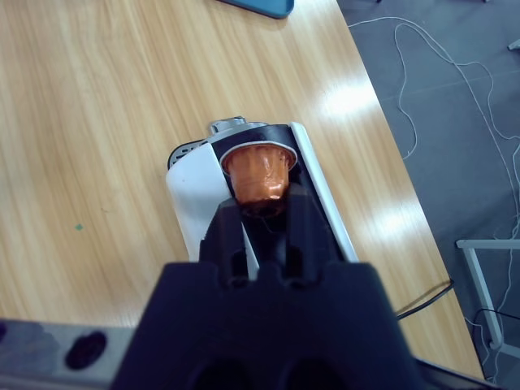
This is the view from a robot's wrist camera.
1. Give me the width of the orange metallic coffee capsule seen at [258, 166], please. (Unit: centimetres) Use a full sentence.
For the orange metallic coffee capsule seen at [258, 166], the width is 3.4 centimetres.
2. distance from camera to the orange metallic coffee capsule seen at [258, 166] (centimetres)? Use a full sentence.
Looking through the camera, the orange metallic coffee capsule seen at [258, 166] is about 11.1 centimetres away.
